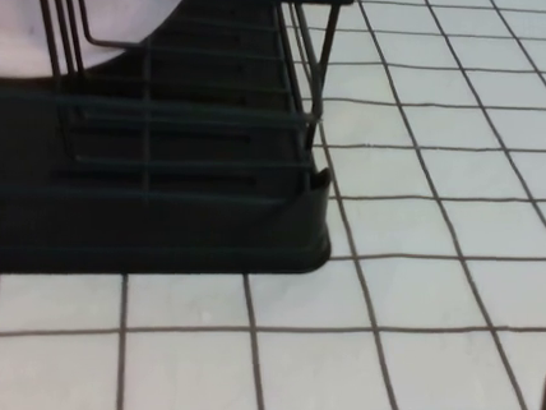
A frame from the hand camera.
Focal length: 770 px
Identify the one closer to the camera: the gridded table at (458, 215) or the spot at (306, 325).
Should be the spot at (306, 325).
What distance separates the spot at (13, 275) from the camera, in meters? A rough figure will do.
Roughly 0.33 m.
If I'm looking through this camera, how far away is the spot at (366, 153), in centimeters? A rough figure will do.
It's about 42 cm away.
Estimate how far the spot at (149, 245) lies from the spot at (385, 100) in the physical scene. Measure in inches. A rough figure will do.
8 in
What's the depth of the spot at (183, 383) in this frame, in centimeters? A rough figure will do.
Somewhere near 30 cm.
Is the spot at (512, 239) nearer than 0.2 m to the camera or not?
no
